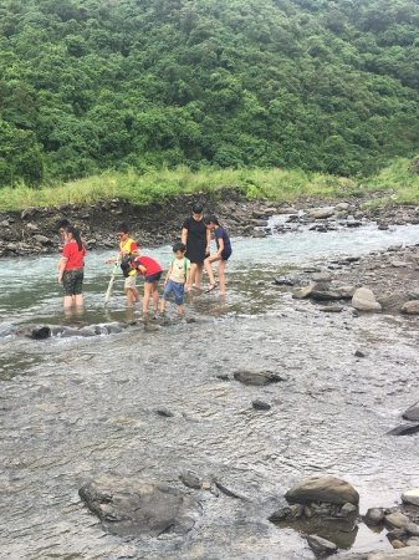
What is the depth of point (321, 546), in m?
4.336
